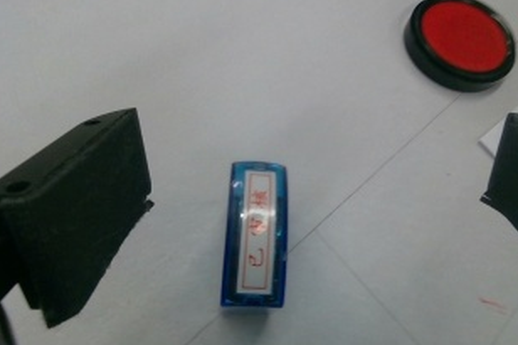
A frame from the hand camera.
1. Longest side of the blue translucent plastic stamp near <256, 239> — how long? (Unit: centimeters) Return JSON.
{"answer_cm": 5}
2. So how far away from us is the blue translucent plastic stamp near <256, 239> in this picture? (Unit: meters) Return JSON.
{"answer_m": 0.11}
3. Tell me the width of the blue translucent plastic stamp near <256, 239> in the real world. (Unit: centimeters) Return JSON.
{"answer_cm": 2}
